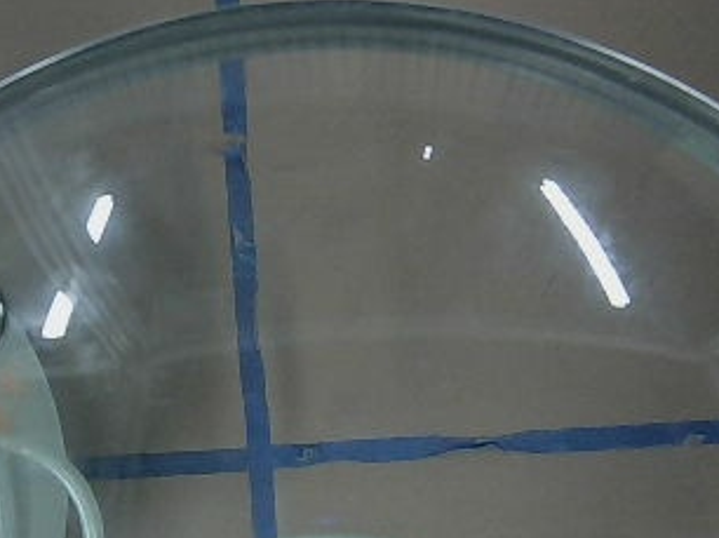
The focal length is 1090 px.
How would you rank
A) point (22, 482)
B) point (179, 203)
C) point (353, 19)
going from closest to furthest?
1. point (353, 19)
2. point (22, 482)
3. point (179, 203)

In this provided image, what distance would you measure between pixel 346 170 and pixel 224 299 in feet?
0.235

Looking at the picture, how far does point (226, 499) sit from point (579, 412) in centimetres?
14.8

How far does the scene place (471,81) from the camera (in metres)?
0.206

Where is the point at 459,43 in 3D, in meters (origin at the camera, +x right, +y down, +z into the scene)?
(0.017, -0.040, 0.202)

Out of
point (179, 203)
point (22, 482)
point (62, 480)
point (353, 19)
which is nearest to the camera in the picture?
point (353, 19)

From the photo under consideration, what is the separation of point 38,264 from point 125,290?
0.611ft

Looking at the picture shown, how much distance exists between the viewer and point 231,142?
0.435 m

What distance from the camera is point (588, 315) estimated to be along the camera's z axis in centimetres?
45.1

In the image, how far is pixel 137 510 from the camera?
44.1cm

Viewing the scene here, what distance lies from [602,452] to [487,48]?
28.3cm

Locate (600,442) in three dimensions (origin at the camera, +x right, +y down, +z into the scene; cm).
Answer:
(9.7, 7.1, 45.0)

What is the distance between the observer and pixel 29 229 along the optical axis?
23.5 cm

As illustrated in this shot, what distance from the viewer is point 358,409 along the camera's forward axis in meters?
0.448

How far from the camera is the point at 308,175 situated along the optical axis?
0.446 metres

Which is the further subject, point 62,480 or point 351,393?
point 351,393

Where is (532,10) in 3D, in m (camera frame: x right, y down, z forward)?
(0.068, -0.102, 0.457)

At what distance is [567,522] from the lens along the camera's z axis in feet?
1.473

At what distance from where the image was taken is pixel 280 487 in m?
0.446

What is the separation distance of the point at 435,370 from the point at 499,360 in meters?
0.026

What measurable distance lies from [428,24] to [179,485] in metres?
0.290

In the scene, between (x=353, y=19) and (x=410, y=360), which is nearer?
(x=353, y=19)

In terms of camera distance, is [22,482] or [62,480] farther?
[62,480]
